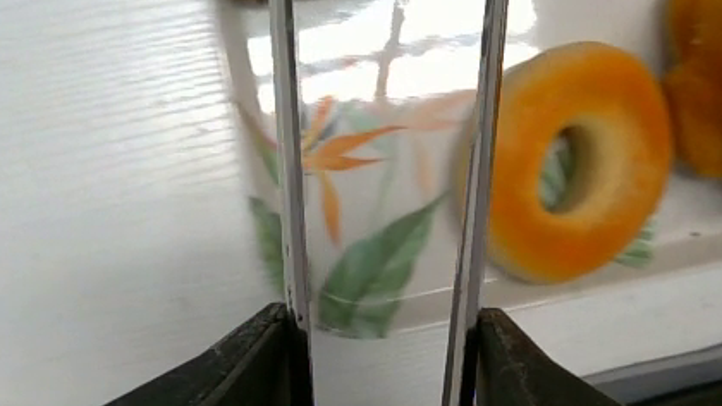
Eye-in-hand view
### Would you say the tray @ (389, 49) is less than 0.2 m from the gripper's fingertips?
yes

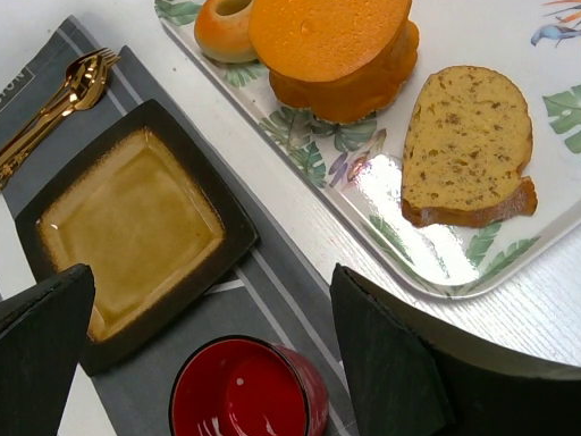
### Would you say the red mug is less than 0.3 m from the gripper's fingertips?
yes

